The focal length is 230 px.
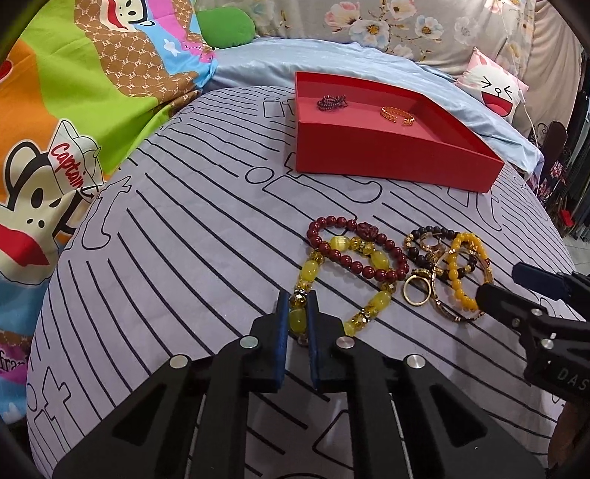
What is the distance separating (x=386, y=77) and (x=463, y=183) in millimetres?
415

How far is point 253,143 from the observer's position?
228mm

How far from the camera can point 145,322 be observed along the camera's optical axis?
0.357 ft

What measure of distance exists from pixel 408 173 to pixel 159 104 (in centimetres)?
37.7

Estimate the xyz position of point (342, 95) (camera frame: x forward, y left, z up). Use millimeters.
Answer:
(329, -81, 245)

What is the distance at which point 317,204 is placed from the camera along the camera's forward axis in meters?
0.175

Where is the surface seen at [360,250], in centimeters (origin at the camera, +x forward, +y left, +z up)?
(14.9, -4.4, -0.7)

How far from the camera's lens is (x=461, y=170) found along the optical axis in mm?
183

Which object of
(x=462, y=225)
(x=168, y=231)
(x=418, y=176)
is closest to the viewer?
(x=168, y=231)

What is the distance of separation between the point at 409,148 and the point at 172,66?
1.636 feet

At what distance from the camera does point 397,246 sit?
15.5cm

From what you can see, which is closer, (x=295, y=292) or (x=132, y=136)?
(x=295, y=292)

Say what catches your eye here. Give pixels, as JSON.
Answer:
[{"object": "red bracelet", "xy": [371, 257]}, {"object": "yellow bracelet", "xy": [378, 300]}]

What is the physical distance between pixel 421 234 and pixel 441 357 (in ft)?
0.305

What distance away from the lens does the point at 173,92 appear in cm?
30.2

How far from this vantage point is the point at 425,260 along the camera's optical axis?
14.2 cm

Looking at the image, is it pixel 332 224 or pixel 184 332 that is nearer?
pixel 184 332

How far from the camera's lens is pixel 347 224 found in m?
0.161
